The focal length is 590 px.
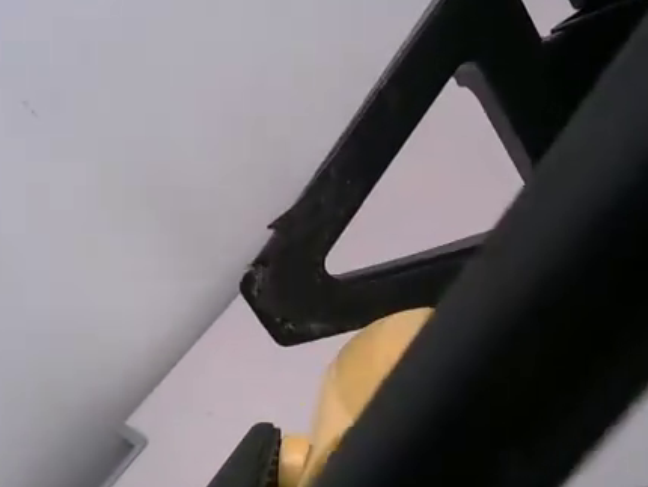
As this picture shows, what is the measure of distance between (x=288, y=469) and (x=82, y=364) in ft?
1.220

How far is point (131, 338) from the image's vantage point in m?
0.436

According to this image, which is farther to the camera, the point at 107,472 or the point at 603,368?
the point at 107,472

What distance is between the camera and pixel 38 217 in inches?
14.44

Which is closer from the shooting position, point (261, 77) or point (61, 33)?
point (61, 33)

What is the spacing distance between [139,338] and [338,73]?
29.6 cm

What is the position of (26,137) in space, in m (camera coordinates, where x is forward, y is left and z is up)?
(0.352, 0.175, 0.062)

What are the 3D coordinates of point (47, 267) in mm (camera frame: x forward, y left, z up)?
(377, 174, -15)

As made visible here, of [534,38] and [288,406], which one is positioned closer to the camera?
[534,38]

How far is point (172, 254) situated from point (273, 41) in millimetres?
191

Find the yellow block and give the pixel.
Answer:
(363, 376)

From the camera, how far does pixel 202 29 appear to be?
0.428 metres

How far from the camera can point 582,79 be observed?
0.369ft

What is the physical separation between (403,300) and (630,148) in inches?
3.22

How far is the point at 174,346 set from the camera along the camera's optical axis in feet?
1.533

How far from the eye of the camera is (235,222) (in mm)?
490

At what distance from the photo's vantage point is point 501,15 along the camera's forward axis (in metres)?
0.106

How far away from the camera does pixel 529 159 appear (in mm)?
113
